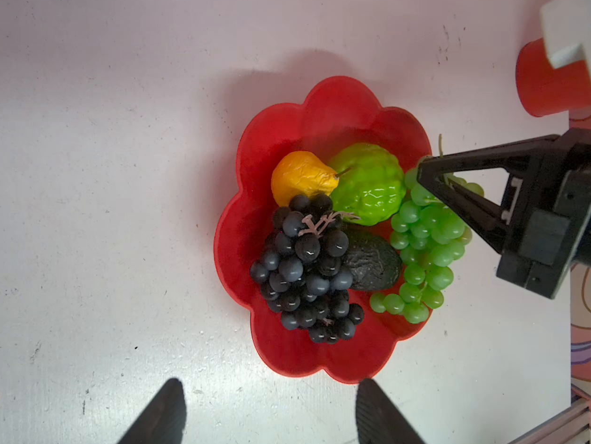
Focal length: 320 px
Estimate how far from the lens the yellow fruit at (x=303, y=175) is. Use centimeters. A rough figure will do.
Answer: 26 centimeters
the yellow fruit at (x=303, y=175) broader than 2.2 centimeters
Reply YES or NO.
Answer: YES
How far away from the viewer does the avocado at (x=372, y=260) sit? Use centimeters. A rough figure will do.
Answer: 29 centimeters
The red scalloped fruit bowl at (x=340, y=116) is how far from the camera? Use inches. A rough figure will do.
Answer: 12 inches
